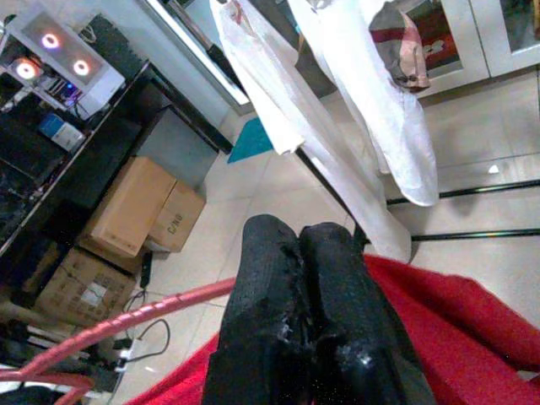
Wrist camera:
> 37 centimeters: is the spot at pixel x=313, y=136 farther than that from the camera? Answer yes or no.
yes
